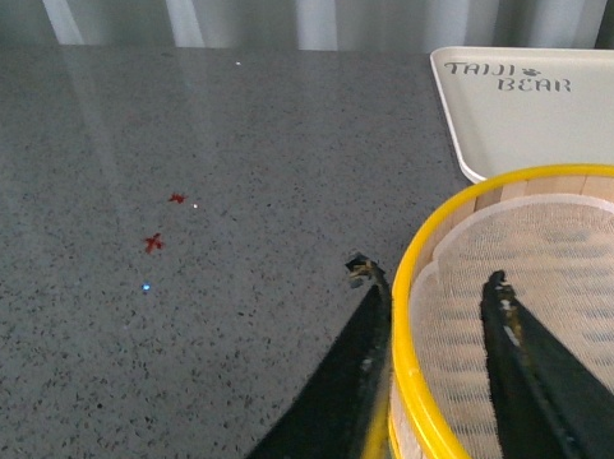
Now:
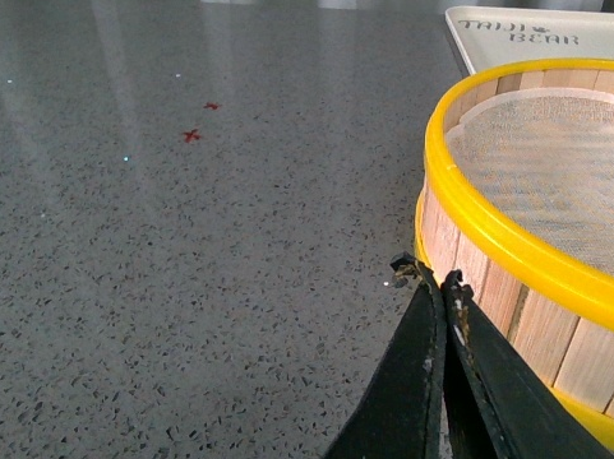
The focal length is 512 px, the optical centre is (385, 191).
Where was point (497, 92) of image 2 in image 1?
[475, 209]
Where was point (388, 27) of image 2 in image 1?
[370, 74]
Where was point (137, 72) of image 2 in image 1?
[101, 151]
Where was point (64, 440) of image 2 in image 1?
out of view
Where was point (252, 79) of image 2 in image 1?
[222, 157]
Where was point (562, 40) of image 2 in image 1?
[553, 86]
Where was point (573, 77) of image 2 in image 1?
[558, 184]
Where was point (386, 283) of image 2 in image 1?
hidden
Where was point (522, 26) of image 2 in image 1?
[512, 68]
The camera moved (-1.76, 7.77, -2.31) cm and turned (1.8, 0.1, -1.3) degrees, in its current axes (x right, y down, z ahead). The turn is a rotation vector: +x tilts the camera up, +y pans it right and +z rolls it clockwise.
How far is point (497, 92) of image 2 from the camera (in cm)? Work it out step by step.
In image 1: (475, 209)
Lens distortion: small
Without the rotation = (475, 209) rotated by (-1.8, -0.1, 1.3) degrees = (474, 227)
Parallax in y = 227 - 92 = 135 px
Pixels from centre = 227 - 191 = 36 px
Depth = (focal length * move down - pixels from centre * move ahead) / parallax = (512 * 7.77 - 36 * (-2.31)) / 135 = (3978.24 - (-83.16)) / 135 = 4061.4 / 135 = 30.1 cm
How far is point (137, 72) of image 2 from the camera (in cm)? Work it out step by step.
In image 1: (101, 151)
Lens distortion: small
Without the rotation = (101, 151) rotated by (-1.8, -0.1, 1.3) degrees = (101, 161)
Parallax in y = 161 - 72 = 89 px
Pixels from centre = 161 - 191 = -30 px
Depth = (focal length * move down - pixels from centre * move ahead) / parallax = (512 * 7.77 - (-30) * (-2.31)) / 89 = (3978.24 - 69.3) / 89 = 3908.94 / 89 = 43.9 cm
